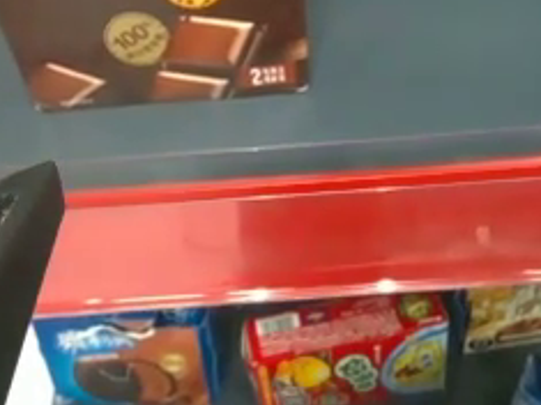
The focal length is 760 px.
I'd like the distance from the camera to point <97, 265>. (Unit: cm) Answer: 21.9 centimeters
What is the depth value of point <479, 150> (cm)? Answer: 22.1 centimeters
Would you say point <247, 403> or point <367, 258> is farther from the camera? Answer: point <247, 403>
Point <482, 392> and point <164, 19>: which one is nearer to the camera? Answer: point <164, 19>
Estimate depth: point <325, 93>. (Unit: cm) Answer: 23.3 centimeters
